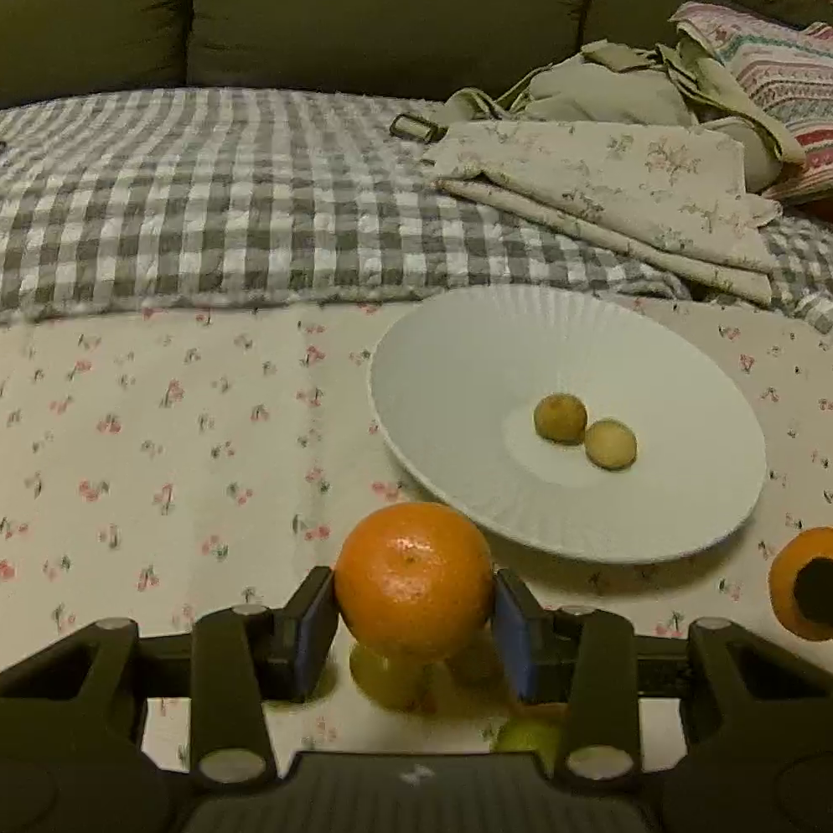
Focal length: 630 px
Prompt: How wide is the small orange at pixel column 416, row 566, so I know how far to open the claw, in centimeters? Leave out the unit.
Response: 3.6

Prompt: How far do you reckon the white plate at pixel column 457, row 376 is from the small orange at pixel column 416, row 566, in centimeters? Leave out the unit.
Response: 21.9

